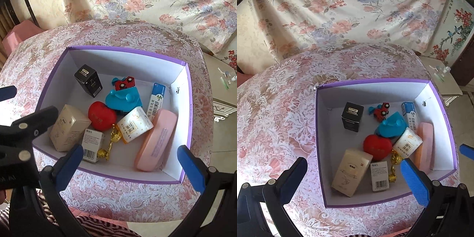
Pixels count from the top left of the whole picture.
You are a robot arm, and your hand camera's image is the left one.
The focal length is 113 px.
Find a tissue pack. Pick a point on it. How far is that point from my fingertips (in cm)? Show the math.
Where the fingertips would meet: at (131, 145), depth ≈ 12.9 cm
Tissue pack: at (135, 126), depth ≈ 22.5 cm
Forward = object depth − fingertip depth = 22.5 − 12.9 = 9.6 cm
Right of the fingertips ≈ 0.9 cm
Down from the fingertips ≈ -1.2 cm
Total distance = √(forward² + right² + down²) = √(9.6² + 0.9² + (-1.2)²) = 9.7 cm
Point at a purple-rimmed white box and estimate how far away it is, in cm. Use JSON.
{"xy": [127, 61], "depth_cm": 24.5}
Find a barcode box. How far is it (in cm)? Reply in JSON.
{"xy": [92, 144], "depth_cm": 22.3}
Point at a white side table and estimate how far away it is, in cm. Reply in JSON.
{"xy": [225, 87], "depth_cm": 62.3}
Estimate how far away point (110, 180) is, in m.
0.242
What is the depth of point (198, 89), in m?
0.326
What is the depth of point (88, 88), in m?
0.240
